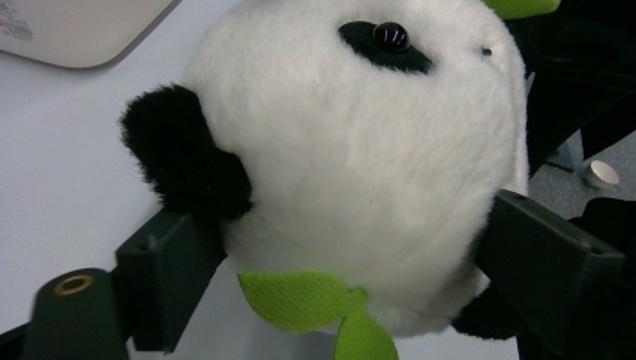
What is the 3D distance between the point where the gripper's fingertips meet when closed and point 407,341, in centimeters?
10.5

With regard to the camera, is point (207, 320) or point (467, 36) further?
point (207, 320)

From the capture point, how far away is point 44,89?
21.5 cm

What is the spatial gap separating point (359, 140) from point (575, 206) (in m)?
1.55

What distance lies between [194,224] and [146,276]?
0.02 metres

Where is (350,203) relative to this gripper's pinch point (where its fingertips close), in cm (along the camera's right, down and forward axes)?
(-0.1, -0.2, -3.0)

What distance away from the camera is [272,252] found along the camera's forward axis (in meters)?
0.08

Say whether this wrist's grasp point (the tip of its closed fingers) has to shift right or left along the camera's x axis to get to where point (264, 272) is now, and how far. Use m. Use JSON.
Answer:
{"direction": "left", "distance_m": 0.023}

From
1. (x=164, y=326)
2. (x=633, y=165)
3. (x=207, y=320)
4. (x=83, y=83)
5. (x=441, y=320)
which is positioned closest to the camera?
(x=164, y=326)

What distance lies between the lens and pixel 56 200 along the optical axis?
178 millimetres

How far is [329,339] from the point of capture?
166mm

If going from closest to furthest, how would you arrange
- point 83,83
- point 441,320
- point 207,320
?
point 441,320 < point 207,320 < point 83,83

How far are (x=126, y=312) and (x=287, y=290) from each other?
0.04 meters

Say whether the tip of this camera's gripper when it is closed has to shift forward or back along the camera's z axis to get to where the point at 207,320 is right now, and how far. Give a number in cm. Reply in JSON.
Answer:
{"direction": "forward", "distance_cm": 4.6}

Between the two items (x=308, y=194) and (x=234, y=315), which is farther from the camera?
(x=234, y=315)

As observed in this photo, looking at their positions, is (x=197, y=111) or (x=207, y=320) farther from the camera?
(x=207, y=320)

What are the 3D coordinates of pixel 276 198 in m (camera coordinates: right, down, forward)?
(-0.010, 0.004, 0.076)

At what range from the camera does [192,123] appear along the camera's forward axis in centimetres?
7.6

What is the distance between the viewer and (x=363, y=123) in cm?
8.2

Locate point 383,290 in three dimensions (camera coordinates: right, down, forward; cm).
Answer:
(1.7, 2.8, 8.4)

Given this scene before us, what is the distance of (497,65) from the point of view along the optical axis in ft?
0.28

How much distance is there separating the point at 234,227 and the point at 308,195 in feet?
0.07

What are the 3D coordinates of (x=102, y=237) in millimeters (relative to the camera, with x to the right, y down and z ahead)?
(-114, 31, 172)

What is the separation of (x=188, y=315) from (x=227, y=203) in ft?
0.09

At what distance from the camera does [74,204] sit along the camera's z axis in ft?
0.58

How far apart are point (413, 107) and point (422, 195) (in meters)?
0.02

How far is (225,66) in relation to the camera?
7.6 centimetres
